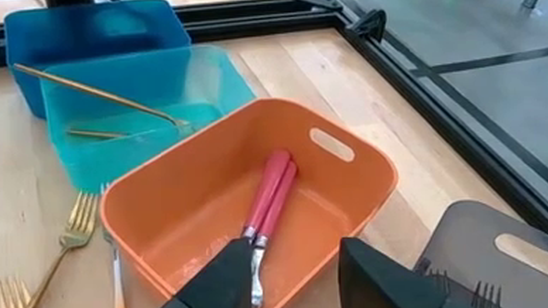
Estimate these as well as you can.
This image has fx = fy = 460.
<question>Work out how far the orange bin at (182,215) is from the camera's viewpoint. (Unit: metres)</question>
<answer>In this image, the depth of the orange bin at (182,215) is roughly 0.384 metres.</answer>
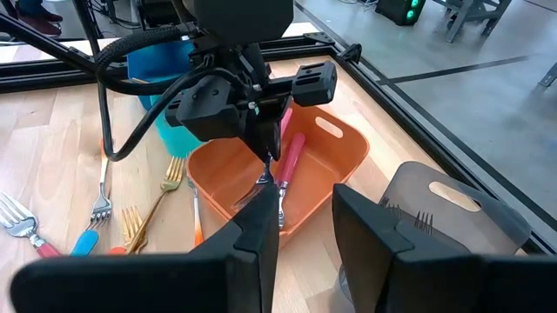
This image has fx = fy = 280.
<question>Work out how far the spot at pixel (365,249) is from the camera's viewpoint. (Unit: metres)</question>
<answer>In this image, the depth of the spot at pixel (365,249) is roughly 0.076 metres.</answer>
